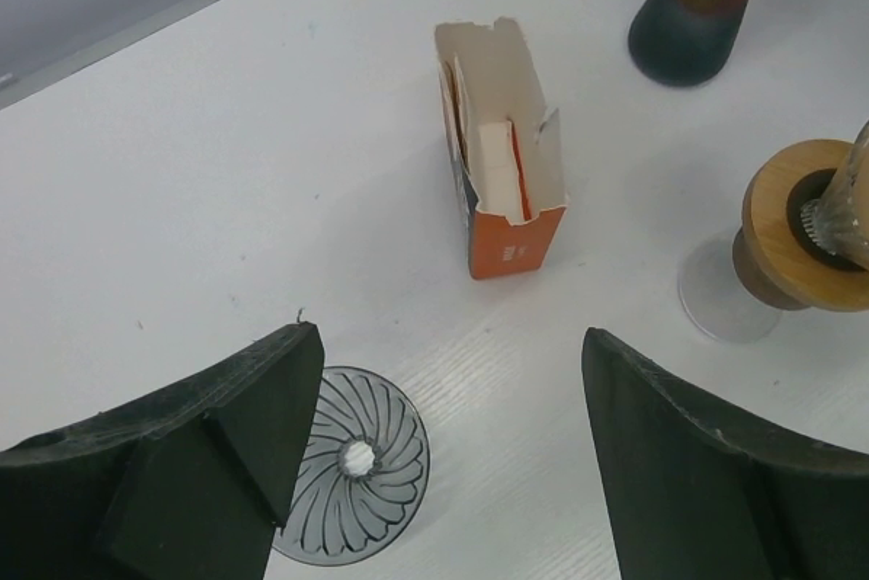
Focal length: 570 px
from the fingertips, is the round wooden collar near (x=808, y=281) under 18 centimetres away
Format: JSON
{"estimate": false}
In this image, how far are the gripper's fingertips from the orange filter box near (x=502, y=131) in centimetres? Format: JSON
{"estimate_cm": 35.6}
